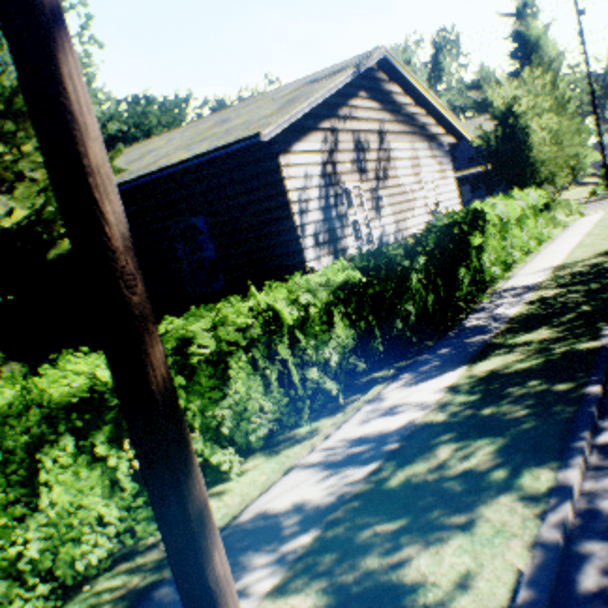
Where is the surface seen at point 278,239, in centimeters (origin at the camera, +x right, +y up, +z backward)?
(-45, 128, -1184)

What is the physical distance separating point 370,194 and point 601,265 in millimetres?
6241

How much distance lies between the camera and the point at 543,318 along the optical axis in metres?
11.0

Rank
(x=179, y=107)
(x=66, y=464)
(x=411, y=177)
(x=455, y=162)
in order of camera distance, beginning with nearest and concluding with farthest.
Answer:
(x=66, y=464)
(x=411, y=177)
(x=179, y=107)
(x=455, y=162)

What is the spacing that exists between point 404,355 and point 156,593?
716cm

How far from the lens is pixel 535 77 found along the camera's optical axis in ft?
79.0

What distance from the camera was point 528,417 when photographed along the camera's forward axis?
21.8 ft

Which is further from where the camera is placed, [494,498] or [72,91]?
[494,498]

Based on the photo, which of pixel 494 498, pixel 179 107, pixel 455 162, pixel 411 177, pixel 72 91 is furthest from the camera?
pixel 455 162

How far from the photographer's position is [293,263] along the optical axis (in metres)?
11.8

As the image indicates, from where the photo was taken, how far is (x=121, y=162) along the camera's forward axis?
16.3m

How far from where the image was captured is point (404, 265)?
1145 cm

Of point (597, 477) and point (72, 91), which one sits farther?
point (597, 477)

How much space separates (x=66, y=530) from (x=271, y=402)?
3.58 meters

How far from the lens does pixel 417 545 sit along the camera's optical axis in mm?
4763

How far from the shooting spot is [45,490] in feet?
17.2

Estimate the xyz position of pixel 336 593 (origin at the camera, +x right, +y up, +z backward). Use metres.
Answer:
(0.26, -2.14, -4.45)

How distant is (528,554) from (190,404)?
13.7 ft

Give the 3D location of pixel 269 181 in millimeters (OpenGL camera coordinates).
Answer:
(-623, 2373, -11644)

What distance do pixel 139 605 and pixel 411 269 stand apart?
349 inches

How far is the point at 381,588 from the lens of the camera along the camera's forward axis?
171 inches

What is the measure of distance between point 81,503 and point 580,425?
4964 millimetres
